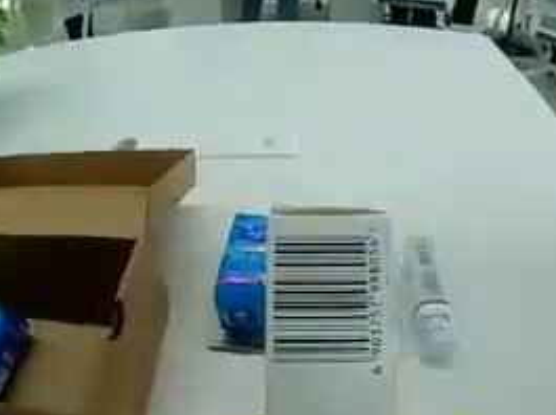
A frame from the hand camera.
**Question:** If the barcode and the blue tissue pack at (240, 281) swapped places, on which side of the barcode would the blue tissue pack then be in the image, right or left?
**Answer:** Right.

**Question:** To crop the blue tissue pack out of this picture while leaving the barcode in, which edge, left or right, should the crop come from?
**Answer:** Left.

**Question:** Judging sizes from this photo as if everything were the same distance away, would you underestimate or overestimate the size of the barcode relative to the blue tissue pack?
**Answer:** Overestimate.

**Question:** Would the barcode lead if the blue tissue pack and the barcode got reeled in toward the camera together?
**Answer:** Yes.

